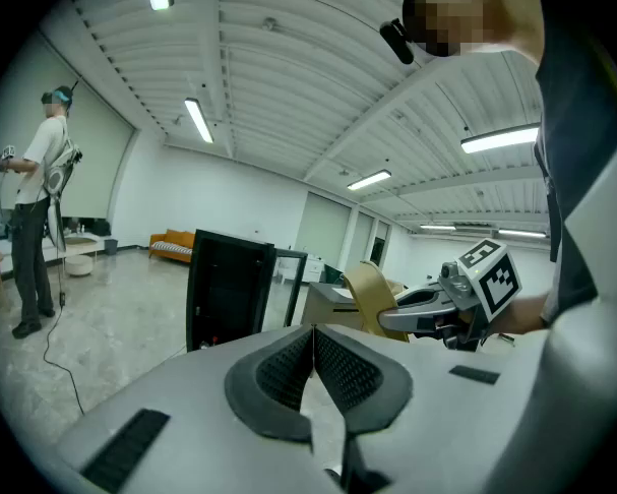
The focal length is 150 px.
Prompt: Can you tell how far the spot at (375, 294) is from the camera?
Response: 202 millimetres

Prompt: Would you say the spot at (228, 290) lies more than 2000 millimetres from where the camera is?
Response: no

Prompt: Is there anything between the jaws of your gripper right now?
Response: No, the jaws are not holding anything.

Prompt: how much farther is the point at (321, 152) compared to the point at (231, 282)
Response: 1873 millimetres

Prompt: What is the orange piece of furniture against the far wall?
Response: It is a sofa.

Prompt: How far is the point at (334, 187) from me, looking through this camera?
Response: 4177 millimetres

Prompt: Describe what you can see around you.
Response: I'm in a bright room with white walls, a shiny floor and long ceiling lights, with a black box-like unit with an open door in front of me. A person close by on the right is using a handheld device with black-and-white square markers, next to a curved tan object. Another person wearing a headset and a backpack-like rig stands on the left, and there is an orange sofa at the back.

